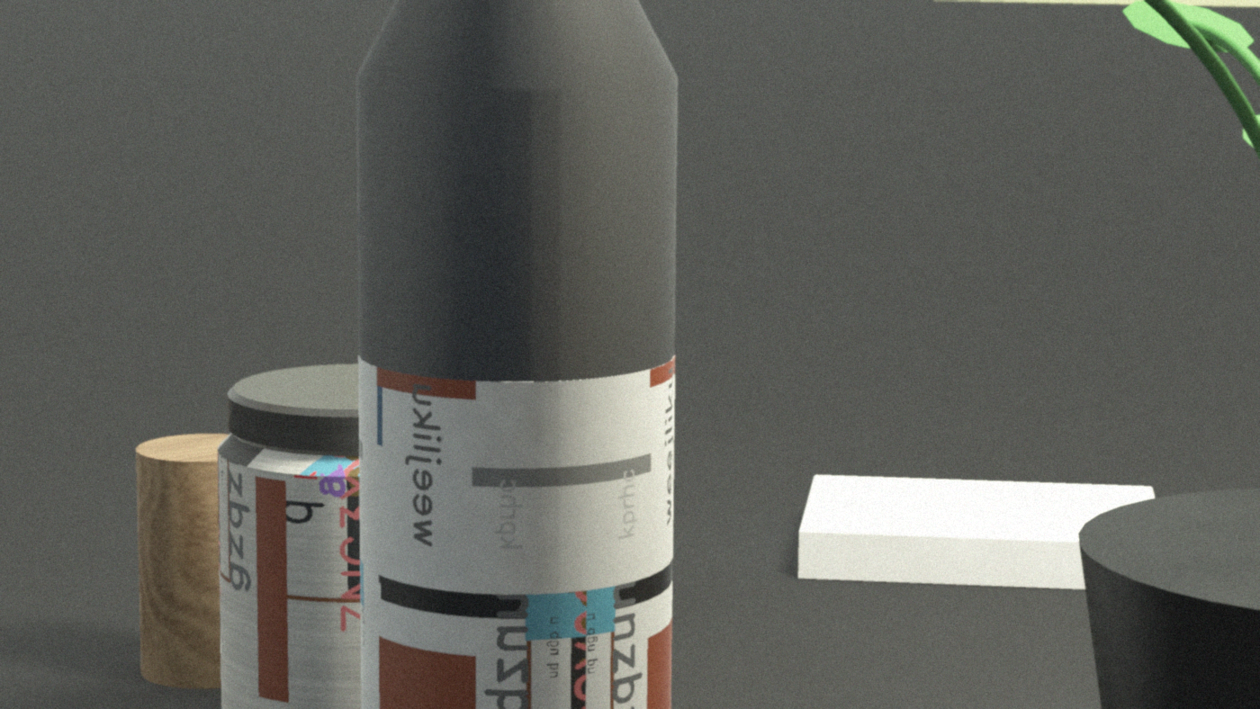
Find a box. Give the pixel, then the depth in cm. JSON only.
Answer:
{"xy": [951, 531], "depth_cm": 116.7}

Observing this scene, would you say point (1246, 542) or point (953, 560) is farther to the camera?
point (953, 560)

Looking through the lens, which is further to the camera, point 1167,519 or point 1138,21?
point 1138,21

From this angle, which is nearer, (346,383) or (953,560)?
(346,383)

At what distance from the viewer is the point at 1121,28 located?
4665mm

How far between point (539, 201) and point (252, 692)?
9.35 inches

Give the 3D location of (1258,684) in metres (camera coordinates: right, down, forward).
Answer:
(0.146, 0.076, 0.667)

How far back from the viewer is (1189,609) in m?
0.673

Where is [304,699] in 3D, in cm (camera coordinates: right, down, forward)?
(-10.2, 10.8, 90.2)

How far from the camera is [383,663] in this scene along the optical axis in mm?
792

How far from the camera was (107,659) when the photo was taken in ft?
3.443

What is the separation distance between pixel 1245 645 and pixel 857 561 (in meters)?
0.504

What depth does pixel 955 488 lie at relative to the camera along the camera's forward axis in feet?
4.083

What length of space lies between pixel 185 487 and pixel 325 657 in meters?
0.129

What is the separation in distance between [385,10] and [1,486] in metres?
3.715

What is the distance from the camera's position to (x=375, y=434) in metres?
0.784

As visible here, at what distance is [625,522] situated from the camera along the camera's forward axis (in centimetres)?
77.9

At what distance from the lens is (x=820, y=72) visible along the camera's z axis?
372.9 cm
